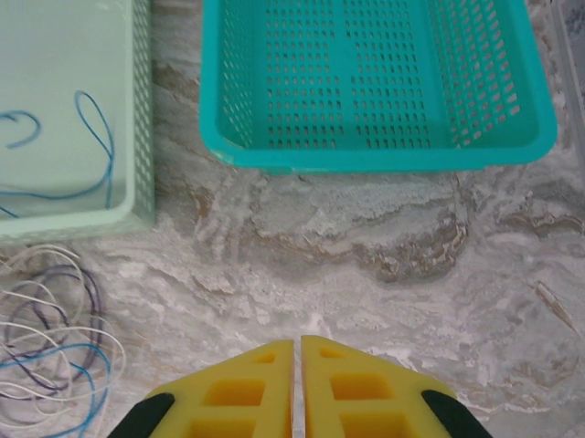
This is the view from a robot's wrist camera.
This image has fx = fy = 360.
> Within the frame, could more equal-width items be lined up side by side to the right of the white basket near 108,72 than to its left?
yes
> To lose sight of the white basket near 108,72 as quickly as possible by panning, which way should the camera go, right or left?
right
